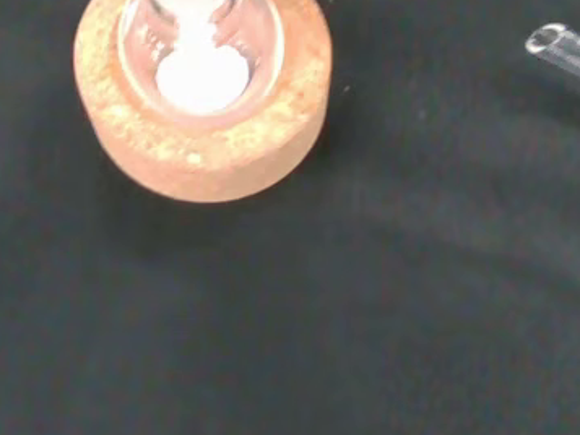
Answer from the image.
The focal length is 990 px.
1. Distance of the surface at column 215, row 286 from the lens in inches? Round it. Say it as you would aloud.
twelve inches
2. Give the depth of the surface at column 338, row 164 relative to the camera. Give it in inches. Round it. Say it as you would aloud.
thirteen inches
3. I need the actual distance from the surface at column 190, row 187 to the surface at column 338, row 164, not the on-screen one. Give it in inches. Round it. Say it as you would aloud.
two inches
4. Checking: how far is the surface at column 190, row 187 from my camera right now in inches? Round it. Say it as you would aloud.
twelve inches
